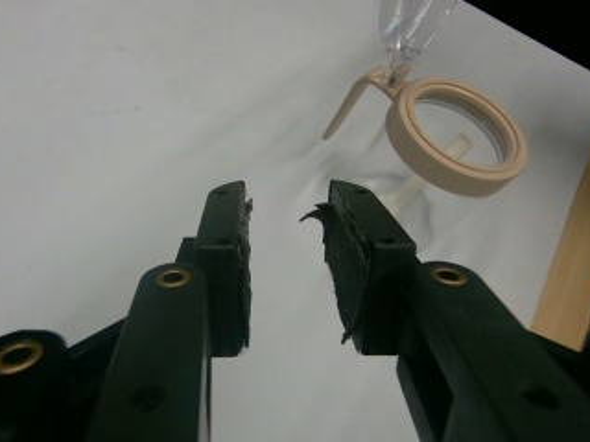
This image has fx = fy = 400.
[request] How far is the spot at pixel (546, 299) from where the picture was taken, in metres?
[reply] 0.311 metres
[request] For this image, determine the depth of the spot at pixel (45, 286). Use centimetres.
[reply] 20.7 centimetres
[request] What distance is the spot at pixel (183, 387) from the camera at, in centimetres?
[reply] 5.1 centimetres
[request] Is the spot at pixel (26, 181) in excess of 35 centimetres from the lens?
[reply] Nope
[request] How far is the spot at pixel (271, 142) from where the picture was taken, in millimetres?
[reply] 315 millimetres
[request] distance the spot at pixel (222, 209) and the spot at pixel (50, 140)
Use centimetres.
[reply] 22.3 centimetres
